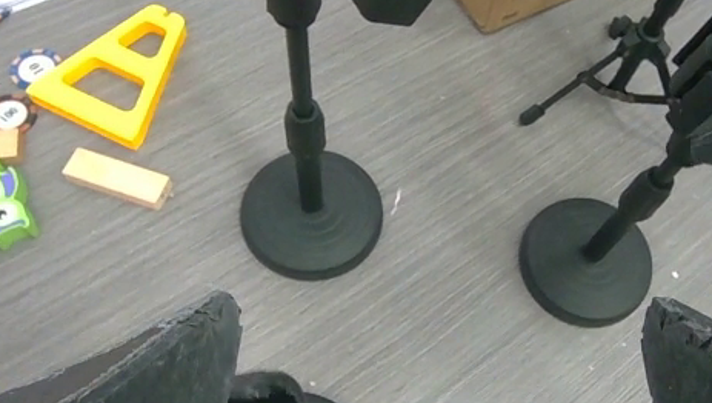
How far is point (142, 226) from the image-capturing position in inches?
21.03

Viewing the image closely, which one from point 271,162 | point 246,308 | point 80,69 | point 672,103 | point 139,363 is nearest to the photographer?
point 139,363

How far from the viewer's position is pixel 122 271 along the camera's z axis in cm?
51.8

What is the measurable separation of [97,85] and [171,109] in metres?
0.064

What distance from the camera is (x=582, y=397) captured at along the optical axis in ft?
1.564

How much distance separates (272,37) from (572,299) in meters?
0.350

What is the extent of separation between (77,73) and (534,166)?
0.388m

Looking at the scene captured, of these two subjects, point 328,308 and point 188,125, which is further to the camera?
point 188,125

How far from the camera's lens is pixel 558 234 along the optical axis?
0.519 m

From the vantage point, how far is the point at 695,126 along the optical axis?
304 mm

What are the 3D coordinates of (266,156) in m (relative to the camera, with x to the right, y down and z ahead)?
(-0.070, -0.037, 0.564)

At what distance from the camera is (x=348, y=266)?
51.3 cm

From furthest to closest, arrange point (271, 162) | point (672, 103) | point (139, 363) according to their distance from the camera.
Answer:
point (271, 162) → point (672, 103) → point (139, 363)

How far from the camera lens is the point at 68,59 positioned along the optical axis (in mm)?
583

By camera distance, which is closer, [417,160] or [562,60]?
[417,160]

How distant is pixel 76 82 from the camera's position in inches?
23.18

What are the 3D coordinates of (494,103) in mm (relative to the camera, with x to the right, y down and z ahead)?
(126, -88, 594)

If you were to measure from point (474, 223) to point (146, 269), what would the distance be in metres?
0.254

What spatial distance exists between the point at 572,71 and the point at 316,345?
1.145 feet

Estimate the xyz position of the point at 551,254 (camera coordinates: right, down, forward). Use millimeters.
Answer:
(155, 42, 510)

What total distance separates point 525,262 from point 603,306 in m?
0.070

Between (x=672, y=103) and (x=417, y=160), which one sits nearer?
(x=672, y=103)

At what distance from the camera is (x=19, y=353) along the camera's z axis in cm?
49.1
